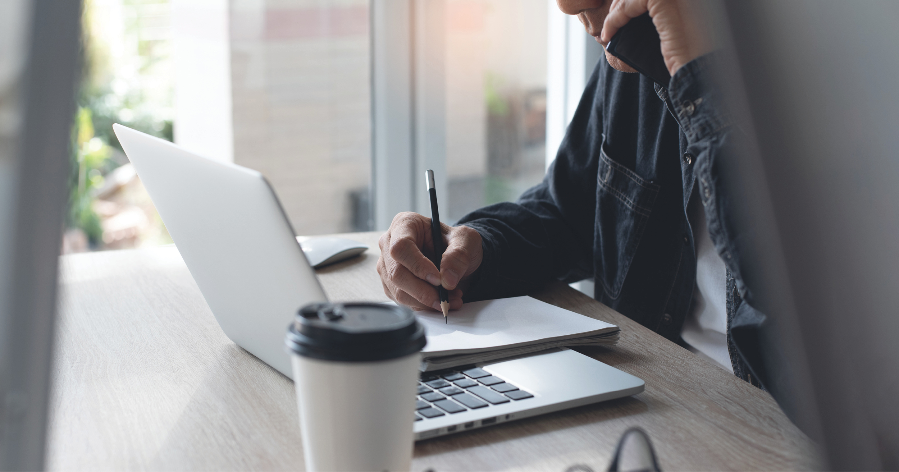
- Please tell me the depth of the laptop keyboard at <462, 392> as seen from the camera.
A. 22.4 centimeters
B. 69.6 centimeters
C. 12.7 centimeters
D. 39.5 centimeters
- B
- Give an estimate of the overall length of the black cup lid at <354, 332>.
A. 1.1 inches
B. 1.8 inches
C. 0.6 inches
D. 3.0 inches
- D
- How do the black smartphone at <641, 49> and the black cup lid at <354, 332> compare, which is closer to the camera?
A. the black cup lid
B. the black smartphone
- A
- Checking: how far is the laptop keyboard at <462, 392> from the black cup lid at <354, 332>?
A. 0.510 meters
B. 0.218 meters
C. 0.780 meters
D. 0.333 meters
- B
